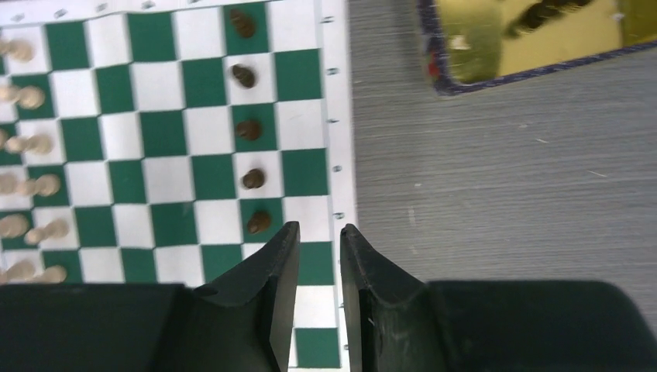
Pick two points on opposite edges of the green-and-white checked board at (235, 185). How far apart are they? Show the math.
Physical size ~ 24.5 cm
Edges: (62, 185), (353, 185)
Size in pixels = 353 - 62 = 291 px
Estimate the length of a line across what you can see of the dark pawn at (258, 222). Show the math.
Physical size ~ 2.0 cm
Edges: (249, 232), (267, 214)
Size in pixels = sqrt((267 - 249)**2 + (232 - 214)**2) = 25 px
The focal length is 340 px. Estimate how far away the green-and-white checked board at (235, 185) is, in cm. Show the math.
Distance = focal length * physical size / size in pixels = 340 * 24.5 / 291 = 28.6 cm
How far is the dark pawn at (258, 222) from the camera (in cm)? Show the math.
Distance = focal length * physical size / size in pixels = 340 * 2.0 / 25 = 27.2 cm
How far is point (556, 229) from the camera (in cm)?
25.3
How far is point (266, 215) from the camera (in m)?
0.267
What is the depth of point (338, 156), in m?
0.259
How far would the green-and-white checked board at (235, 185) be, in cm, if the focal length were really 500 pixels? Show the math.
Distance = focal length * physical size / size in pixels = 500 * 24.5 / 291 = 42.1 cm
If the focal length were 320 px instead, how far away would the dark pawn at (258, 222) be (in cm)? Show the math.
Distance = focal length * physical size / size in pixels = 320 * 2.0 / 25 = 25.6 cm
